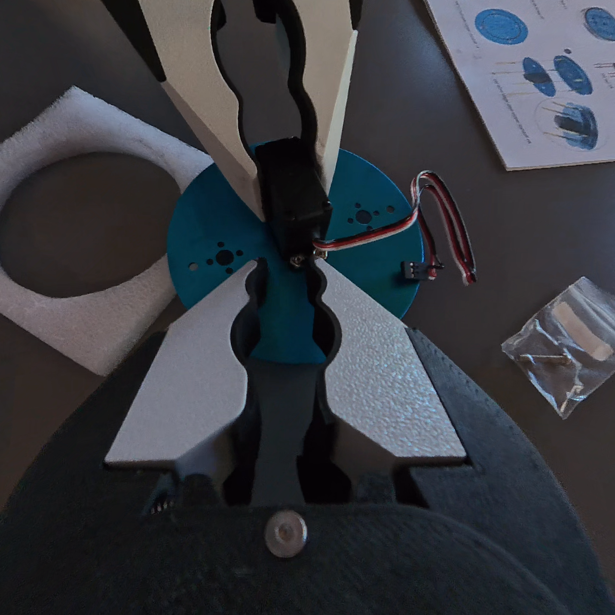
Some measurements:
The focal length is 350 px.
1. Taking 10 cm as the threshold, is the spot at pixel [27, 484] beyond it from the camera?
no
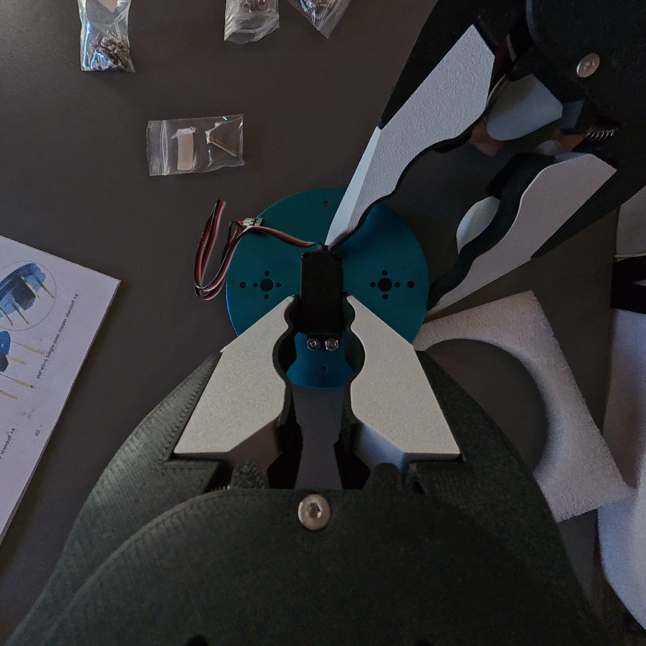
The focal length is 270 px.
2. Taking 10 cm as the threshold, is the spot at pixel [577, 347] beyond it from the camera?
yes
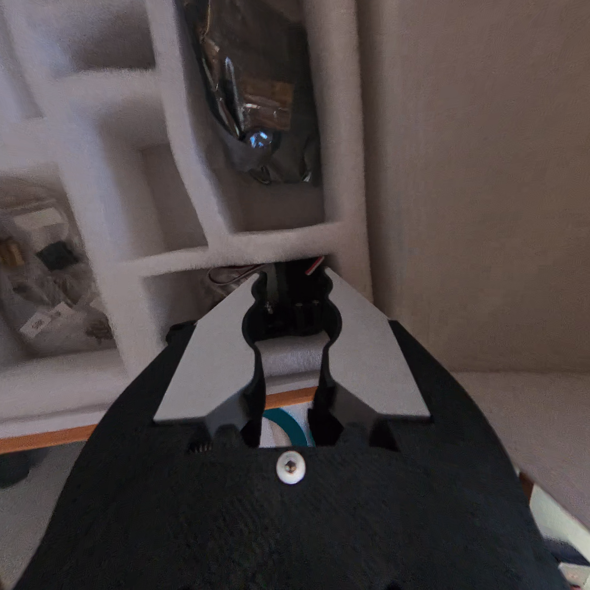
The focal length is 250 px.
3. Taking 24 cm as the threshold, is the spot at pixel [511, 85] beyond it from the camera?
no
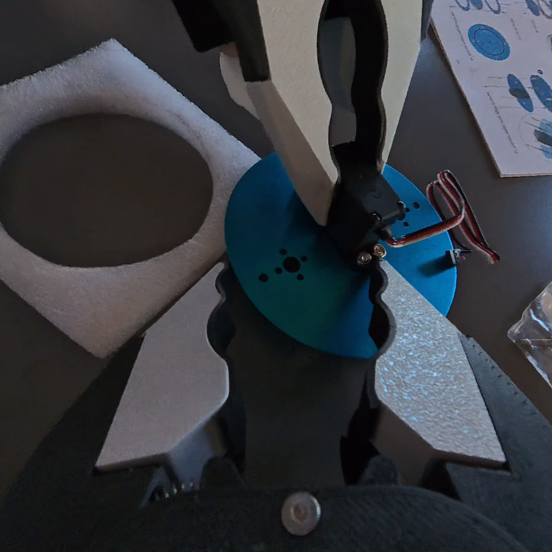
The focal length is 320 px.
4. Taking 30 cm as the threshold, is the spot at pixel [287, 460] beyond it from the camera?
no
